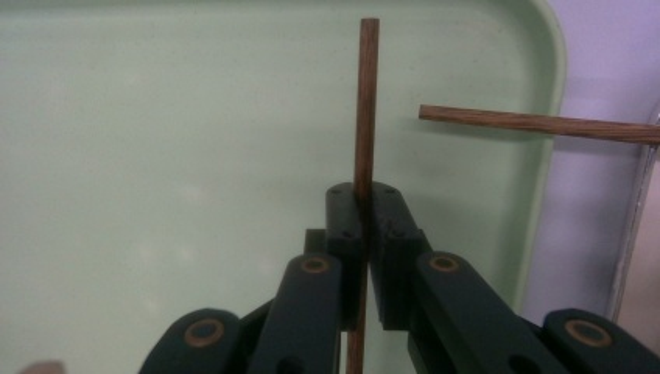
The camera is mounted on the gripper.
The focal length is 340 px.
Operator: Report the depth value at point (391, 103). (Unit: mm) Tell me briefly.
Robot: The z-distance from the camera to point (391, 103) is 127 mm.
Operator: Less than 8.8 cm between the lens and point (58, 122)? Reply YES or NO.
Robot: NO
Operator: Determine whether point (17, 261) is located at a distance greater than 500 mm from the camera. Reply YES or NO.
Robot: NO
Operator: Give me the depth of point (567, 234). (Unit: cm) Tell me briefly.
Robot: The range from the camera to point (567, 234) is 11.7 cm.
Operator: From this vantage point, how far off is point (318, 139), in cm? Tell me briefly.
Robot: The z-distance from the camera to point (318, 139) is 13.8 cm.
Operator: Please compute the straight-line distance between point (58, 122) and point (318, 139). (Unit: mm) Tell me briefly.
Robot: Measured in 3D, the distance from point (58, 122) to point (318, 139) is 148 mm.
